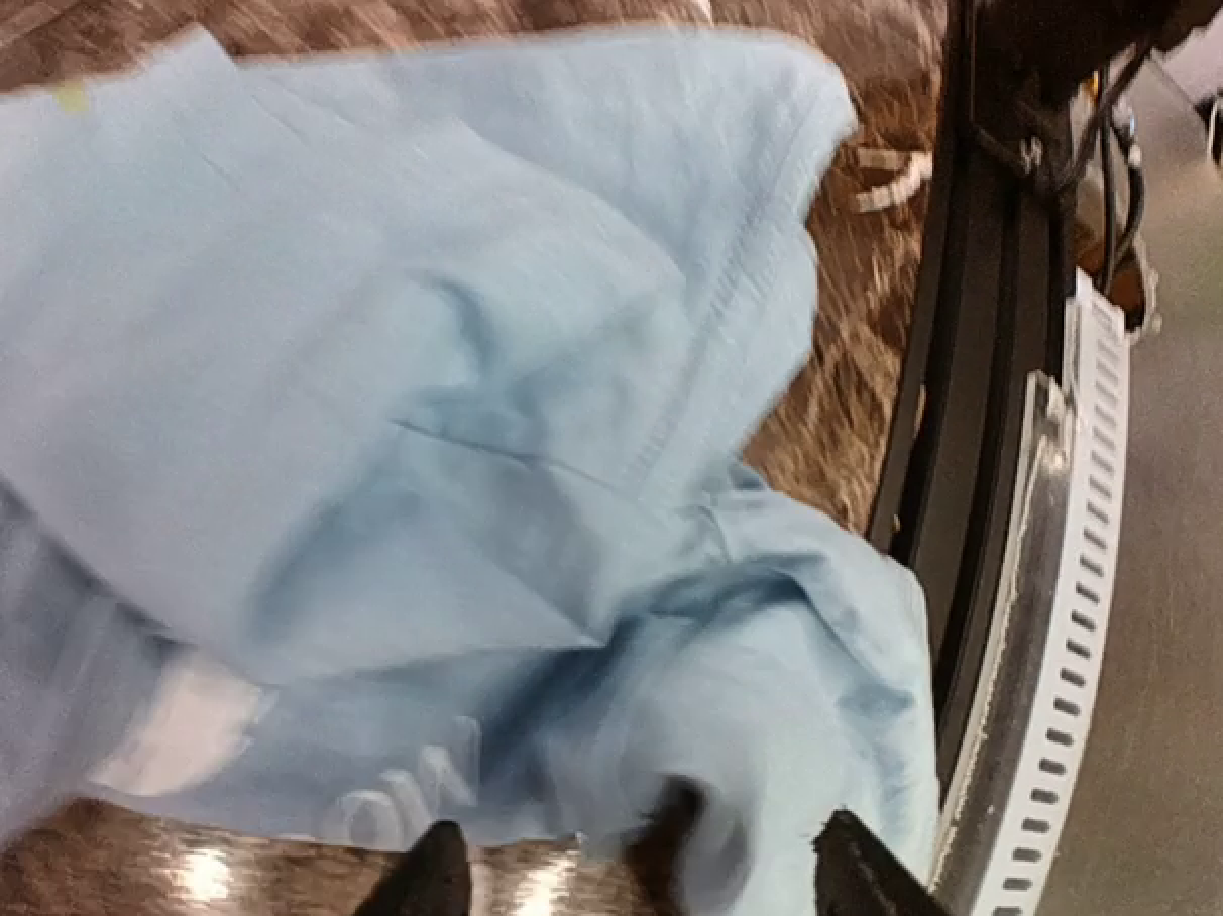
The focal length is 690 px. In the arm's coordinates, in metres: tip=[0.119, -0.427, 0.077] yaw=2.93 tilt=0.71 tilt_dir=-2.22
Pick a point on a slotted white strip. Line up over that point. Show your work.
Slotted white strip: pixel (1096, 386)
Where the gripper would land: (550, 771)
Offset right in the image ≈ 0.226 m
Offset up in the image ≈ 0.121 m
Image right, in the arm's axes = (cos(yaw), sin(yaw)) = (cos(2.93), sin(2.93)) = (-0.978, 0.210)
Image up, in the arm's axes = (-sin(yaw), cos(yaw)) = (-0.210, -0.978)
Move = offset right * image right + offset up * image up = 0.226 * (-0.978, 0.210) + 0.121 * (-0.210, -0.978) = (-0.246, -0.071) m
Target = tip + move = (0.119, -0.427) + (-0.246, -0.071) = (-0.127, -0.498) m
Length of the move = sqrt((-0.246)^2 + (-0.071)^2) = 0.256 m
Lined up already (within 0.02 m)? 0.256 >= 0.02, so no
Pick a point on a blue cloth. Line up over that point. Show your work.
Blue cloth: pixel (396, 352)
Where the gripper would land: (550, 771)
Offset right in the image ≈ -0.038 m
Offset up in the image ≈ 0.081 m
Image right, in the arm's axes = (cos(yaw), sin(yaw)) = (cos(2.93), sin(2.93)) = (-0.978, 0.210)
Image up, in the arm's axes = (-sin(yaw), cos(yaw)) = (-0.210, -0.978)
Move = offset right * image right + offset up * image up = -0.038 * (-0.978, 0.210) + 0.081 * (-0.210, -0.978) = (0.020, -0.087) m
Target = tip + move = (0.119, -0.427) + (0.020, -0.087) = (0.139, -0.514) m
Length of the move = sqrt(0.020^2 + (-0.087)^2) = 0.089 m
Lined up already (within 0.02 m)? 0.089 >= 0.02, so no
